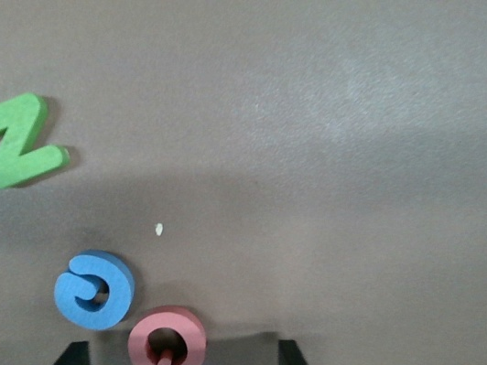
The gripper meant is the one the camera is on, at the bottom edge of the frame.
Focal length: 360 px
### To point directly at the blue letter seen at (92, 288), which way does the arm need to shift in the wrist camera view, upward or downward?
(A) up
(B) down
A

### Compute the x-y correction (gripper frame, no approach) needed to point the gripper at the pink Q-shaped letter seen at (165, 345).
Left: 0.008 m, up: 0.007 m

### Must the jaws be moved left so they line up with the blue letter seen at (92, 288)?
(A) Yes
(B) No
A

